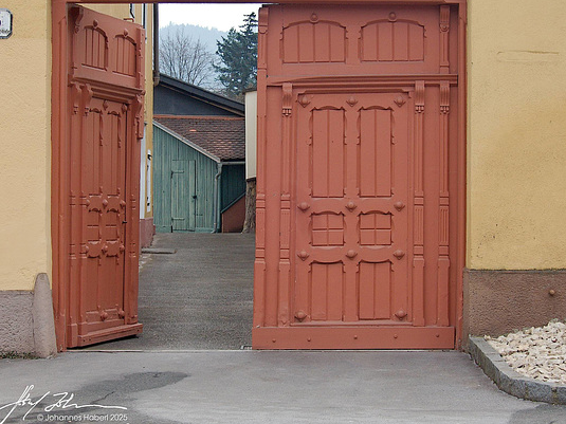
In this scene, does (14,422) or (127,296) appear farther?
(127,296)

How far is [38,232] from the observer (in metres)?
8.77

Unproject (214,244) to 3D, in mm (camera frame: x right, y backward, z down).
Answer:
(-1481, -21300, 706)

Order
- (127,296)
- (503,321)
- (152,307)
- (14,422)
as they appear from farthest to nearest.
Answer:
(152,307), (127,296), (503,321), (14,422)

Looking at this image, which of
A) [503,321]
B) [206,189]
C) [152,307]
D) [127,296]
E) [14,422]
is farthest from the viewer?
[206,189]

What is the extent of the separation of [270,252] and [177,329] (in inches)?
86.4

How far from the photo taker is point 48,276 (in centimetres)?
880

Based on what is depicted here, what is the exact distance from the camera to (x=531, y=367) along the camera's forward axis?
7216 millimetres

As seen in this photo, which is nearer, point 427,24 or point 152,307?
point 427,24

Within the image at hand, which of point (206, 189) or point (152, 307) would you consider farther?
point (206, 189)

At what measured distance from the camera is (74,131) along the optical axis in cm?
919

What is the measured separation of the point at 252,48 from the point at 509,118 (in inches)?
2102

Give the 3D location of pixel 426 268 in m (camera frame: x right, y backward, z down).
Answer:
(1.31, -8.98, 0.51)

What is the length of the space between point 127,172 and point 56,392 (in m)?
3.55

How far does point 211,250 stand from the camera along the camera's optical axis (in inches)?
790

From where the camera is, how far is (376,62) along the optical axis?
29.5 feet

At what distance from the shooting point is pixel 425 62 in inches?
353

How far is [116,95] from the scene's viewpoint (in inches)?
391

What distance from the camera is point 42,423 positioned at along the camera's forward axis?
6.23 m

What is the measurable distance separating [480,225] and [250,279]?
24.2 feet

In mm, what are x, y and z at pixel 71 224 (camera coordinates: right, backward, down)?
(-1961, -9178, 117)

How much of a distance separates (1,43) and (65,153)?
1114 mm

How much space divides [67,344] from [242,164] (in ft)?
75.5
